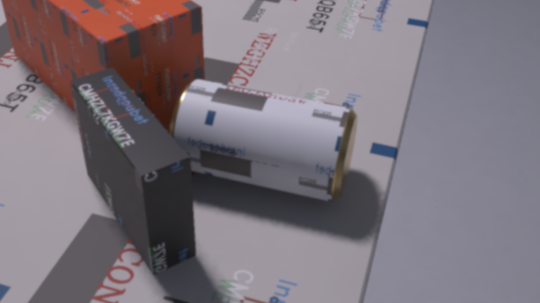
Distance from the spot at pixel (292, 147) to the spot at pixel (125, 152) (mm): 113
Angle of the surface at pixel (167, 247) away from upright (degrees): 0
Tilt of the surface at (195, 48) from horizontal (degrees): 90
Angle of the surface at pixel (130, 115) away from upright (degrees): 90
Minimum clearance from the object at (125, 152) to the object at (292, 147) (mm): 18
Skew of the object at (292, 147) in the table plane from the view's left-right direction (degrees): 16
